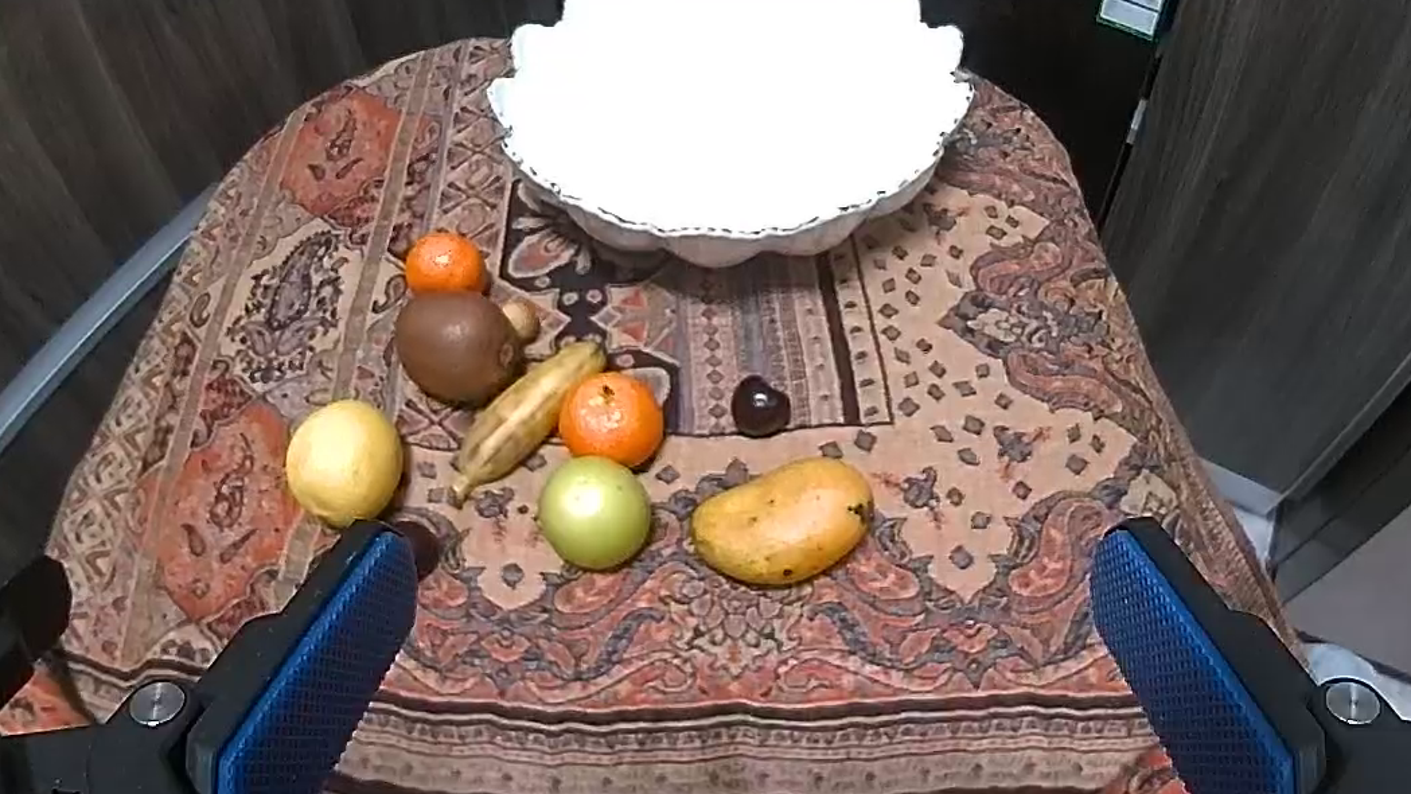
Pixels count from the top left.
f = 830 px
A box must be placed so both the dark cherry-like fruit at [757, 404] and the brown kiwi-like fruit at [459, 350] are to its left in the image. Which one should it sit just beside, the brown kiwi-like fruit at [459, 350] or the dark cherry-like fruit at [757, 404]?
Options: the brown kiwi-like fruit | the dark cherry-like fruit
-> the dark cherry-like fruit
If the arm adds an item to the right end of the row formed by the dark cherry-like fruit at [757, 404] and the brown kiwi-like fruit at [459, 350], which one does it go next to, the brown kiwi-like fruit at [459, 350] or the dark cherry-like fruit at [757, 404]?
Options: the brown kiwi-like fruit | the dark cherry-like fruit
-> the dark cherry-like fruit
